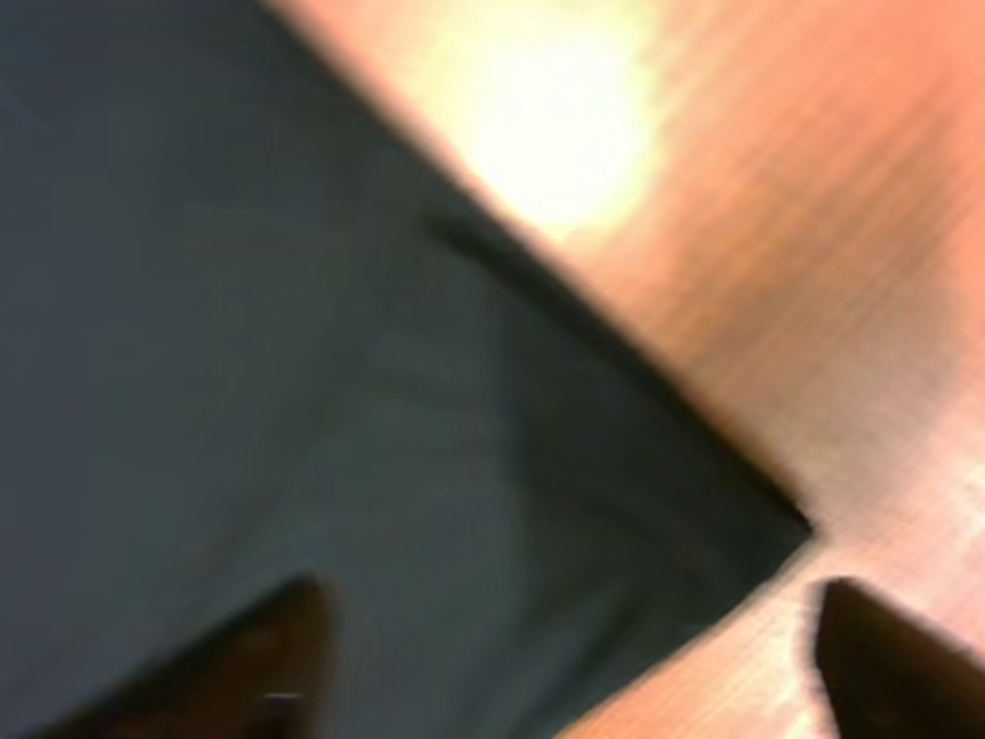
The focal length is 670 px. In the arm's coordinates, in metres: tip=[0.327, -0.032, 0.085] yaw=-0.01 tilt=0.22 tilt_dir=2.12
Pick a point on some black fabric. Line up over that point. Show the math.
Black fabric: pixel (269, 378)
Going straight down, the gripper lands at: (612, 410)
Gap right in the image: about -0.103 m
Gap up in the image: about 0.005 m
Image right, in the arm's axes = (cos(yaw), sin(yaw)) = (cos(-0.01), sin(-0.01)) = (1.000, -0.010)
Image up, in the arm's axes = (-sin(yaw), cos(yaw)) = (0.010, 1.000)
Move = gap right * image right + gap up * image up = -0.103 * (1.000, -0.010) + 0.005 * (0.010, 1.000) = (-0.103, 0.006) m
Goal = tip + move = (0.327, -0.032) + (-0.103, 0.006) = (0.224, -0.026) m
Length of the move = sqrt((-0.103)^2 + 0.006^2) = 0.103 m
Lined up before the move (within 0.02 m)? 0.103 >= 0.02, so no
